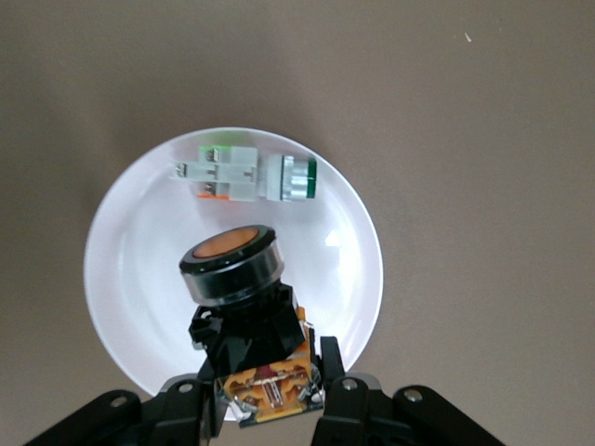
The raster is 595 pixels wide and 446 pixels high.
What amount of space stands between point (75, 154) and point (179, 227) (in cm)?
8.2

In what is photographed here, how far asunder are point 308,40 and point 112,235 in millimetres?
175

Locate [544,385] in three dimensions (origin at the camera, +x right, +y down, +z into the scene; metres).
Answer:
(0.170, 0.111, 0.247)

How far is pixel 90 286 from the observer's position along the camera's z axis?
8.73 inches

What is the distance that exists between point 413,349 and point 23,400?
0.271 m

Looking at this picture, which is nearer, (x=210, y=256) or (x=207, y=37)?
(x=210, y=256)

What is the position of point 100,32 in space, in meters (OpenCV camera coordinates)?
(-0.126, -0.121, 0.225)

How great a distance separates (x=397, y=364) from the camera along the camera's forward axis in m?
0.245

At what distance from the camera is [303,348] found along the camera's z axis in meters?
0.124

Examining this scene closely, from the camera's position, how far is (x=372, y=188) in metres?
0.234

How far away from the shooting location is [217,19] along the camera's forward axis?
0.224m

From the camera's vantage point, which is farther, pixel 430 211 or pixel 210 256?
pixel 430 211

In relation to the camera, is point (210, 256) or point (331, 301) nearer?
point (210, 256)

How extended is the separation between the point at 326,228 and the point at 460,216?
3.50 inches

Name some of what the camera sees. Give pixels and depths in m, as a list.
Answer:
- pink plate (126, 269): 0.235 m
- orange switch (234, 274): 0.120 m

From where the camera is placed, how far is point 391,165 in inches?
9.18

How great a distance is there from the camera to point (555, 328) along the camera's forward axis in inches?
9.58

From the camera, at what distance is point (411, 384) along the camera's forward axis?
24.7 centimetres
